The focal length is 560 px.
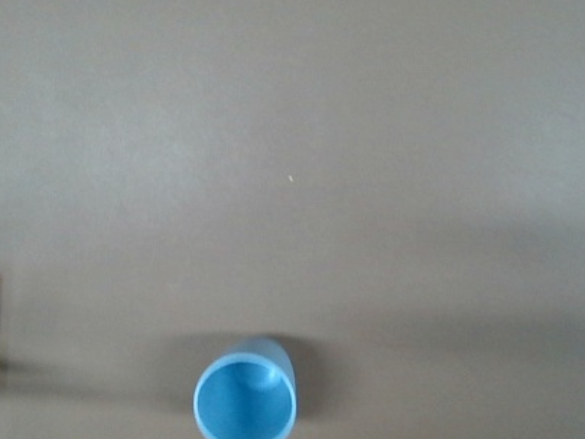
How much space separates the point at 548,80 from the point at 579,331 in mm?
223

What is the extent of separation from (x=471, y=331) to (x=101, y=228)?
35.4 cm

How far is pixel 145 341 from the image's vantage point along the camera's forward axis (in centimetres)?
52.3

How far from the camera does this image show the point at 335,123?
50.4 cm

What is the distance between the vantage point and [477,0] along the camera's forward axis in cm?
49.3

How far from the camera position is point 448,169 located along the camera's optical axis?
0.502 metres

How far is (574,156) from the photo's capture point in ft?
1.628

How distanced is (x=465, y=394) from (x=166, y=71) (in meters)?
0.401

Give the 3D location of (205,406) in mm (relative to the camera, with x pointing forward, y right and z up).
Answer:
(437, -70, -150)

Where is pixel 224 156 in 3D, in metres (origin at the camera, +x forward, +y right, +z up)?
(0.510, -0.062, 0.056)

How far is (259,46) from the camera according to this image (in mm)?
504

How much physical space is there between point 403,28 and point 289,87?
0.109m

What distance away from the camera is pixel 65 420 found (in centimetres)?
53.1

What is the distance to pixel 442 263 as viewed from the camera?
506mm

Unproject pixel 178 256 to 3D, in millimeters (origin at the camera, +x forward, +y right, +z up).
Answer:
(517, -106, -35)

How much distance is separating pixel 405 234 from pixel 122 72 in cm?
29.3

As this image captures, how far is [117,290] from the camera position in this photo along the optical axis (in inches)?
20.53

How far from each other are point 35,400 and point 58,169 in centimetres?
22.9
